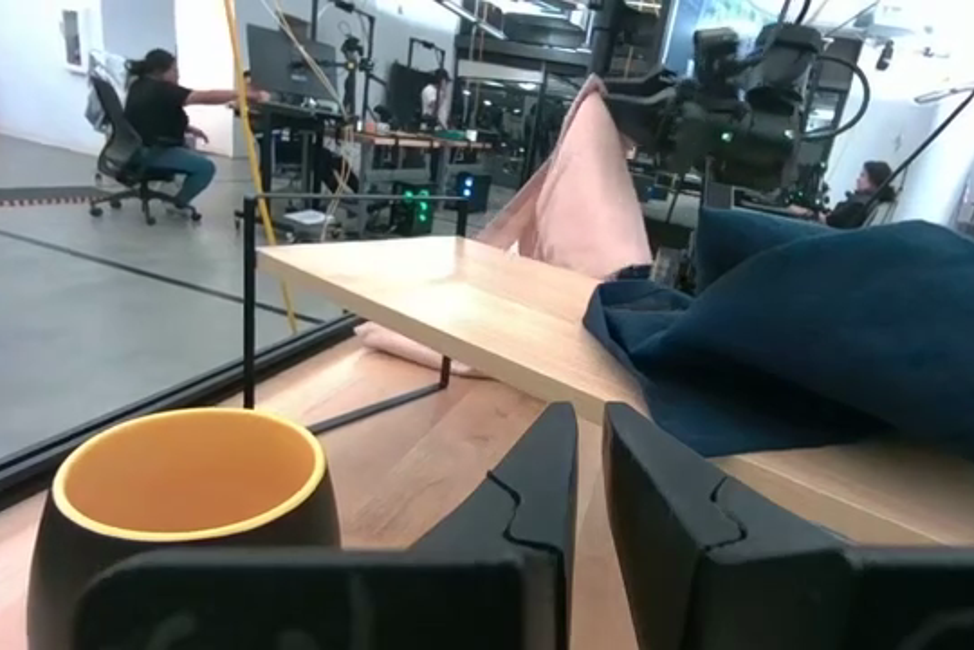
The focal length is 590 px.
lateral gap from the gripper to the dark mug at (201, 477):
15.3 cm left
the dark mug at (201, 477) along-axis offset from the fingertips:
11.2 cm
